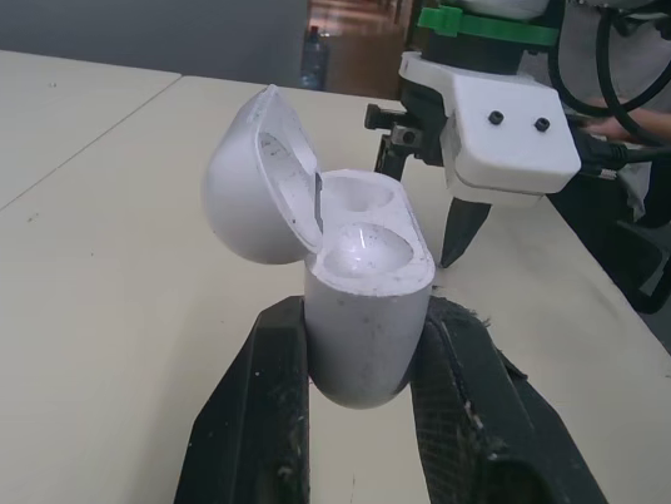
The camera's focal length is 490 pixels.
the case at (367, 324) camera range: 7.3 cm
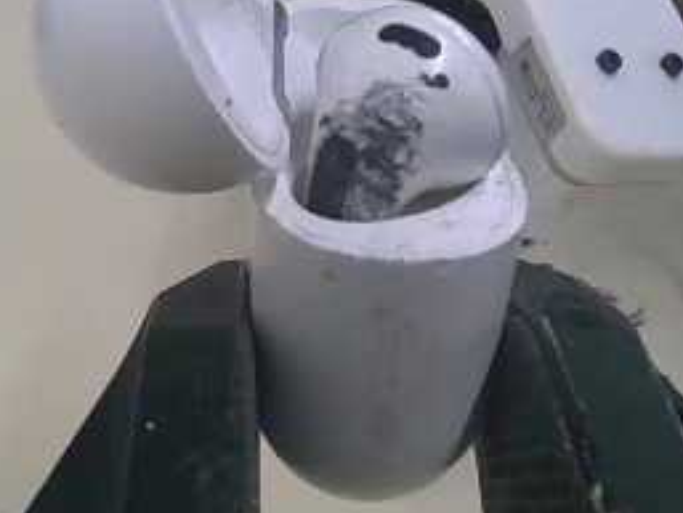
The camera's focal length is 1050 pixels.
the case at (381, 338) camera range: 7.4 cm
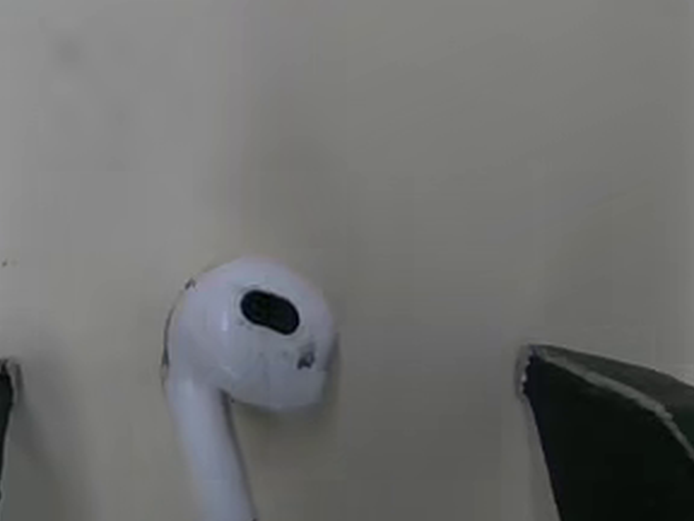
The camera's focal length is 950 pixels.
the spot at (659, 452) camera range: 7.9 cm
